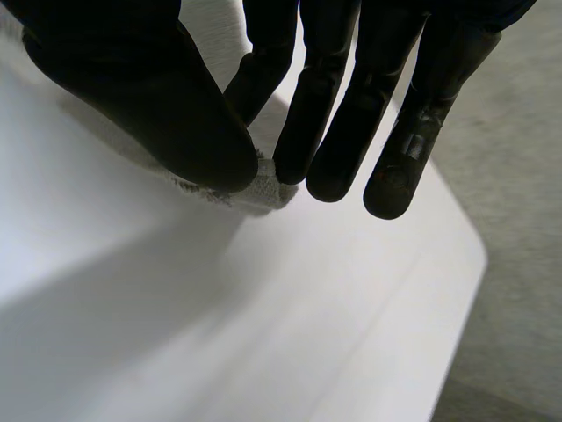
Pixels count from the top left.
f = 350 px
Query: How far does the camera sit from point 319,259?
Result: 380 millimetres
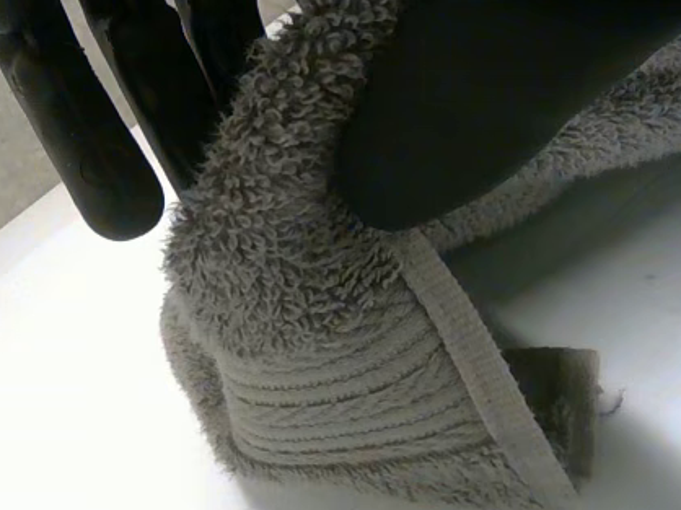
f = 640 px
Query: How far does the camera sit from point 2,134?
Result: 607 millimetres
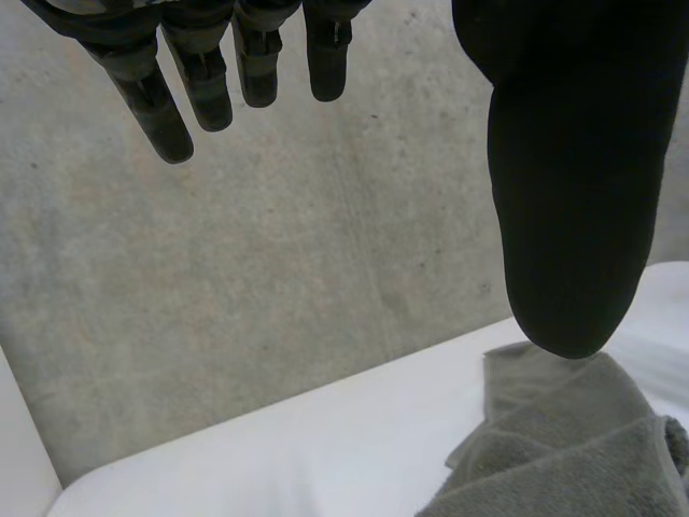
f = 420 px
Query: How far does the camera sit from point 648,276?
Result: 844 millimetres
